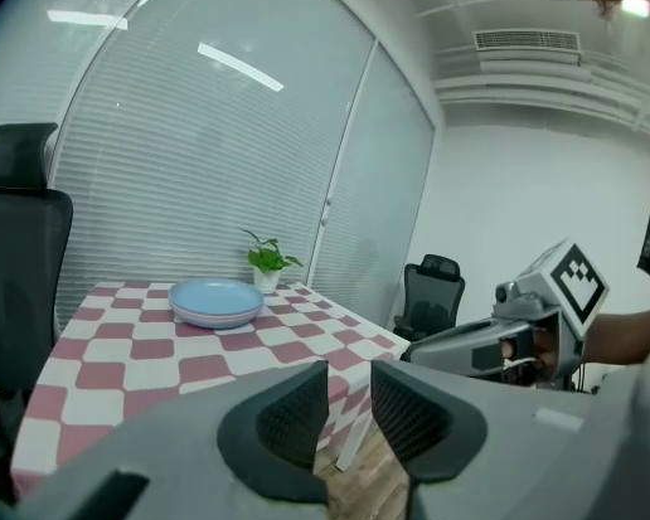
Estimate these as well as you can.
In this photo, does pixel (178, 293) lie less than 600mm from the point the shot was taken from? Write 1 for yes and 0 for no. 1
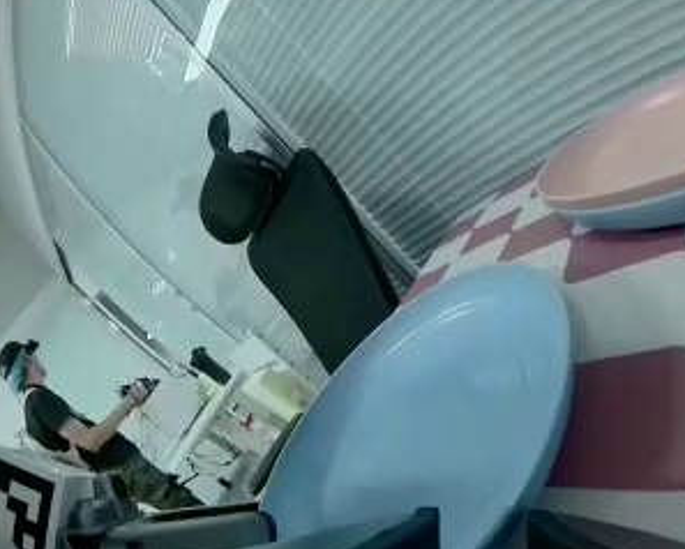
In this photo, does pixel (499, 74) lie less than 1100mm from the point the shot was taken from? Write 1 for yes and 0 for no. 1
